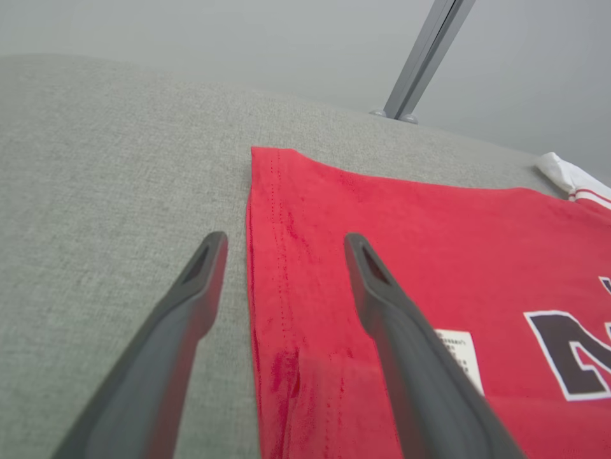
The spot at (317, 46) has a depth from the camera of 53 cm.
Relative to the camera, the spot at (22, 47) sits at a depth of 53 cm.
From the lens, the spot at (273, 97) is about 30 cm away.
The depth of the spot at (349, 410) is 12 cm.
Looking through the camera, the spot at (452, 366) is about 6 cm away.
